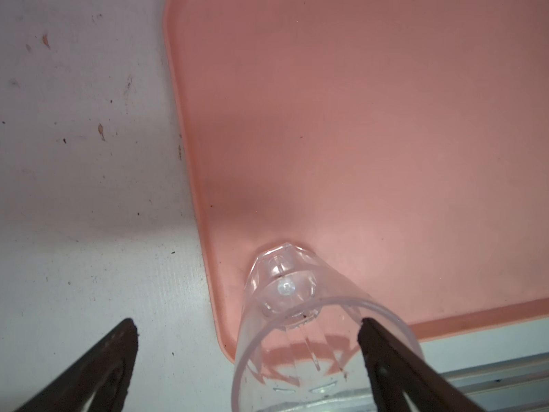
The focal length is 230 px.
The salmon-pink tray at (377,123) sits 6 in from the gripper's fingertips.
